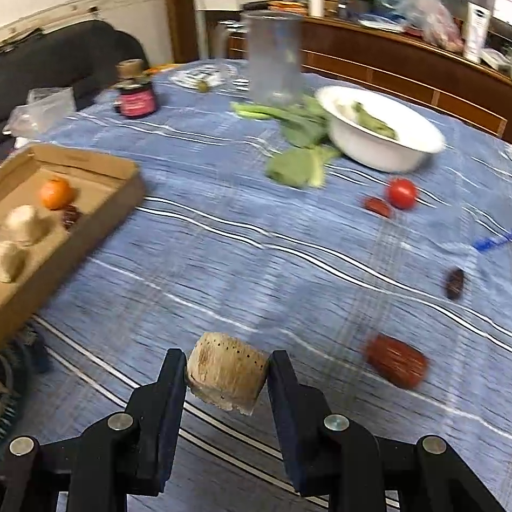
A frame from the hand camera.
Would denying that the pale dotted chunk is to the right of the tomato at x=401, y=191 be a mistake? no
To move the white bowl at x=390, y=154 toward the middle of the image, do I slide it right or left? left
If the picture were mirrored top-to-bottom, would the pale dotted chunk then sit nearer the bottom edge than the tomato at x=401, y=191? no
Suppose the picture is reflected across a vertical line. Would the dark jar then sit to the right or left of the tomato at x=401, y=191? right
